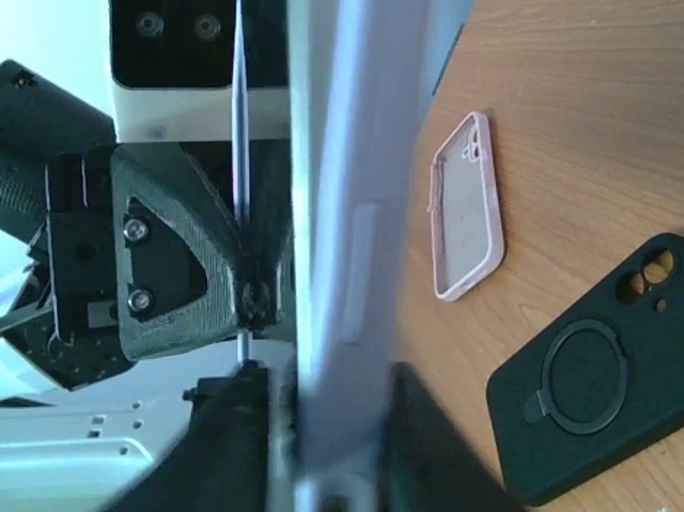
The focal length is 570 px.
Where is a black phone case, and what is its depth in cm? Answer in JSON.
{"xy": [616, 375], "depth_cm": 25.7}
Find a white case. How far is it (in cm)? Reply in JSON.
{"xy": [463, 188], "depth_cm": 46.4}
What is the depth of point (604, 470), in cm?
25.8
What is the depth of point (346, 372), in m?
0.069
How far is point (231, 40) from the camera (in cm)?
18.6
